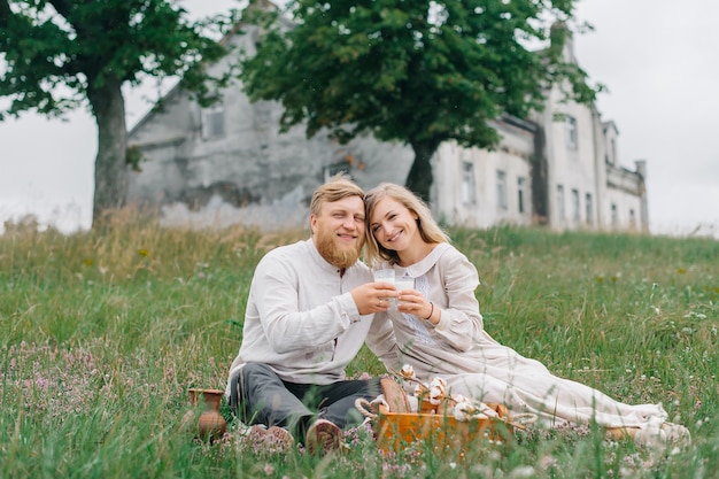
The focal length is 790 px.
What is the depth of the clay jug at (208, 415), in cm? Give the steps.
Edge pixels: (203, 388), (203, 439)
True span: about 22.9 cm
Apparent span = 439 - 388 = 51 px
Distance = focal length * true span / apparent span = 790 * 22.9 / 51 = 354.7 cm
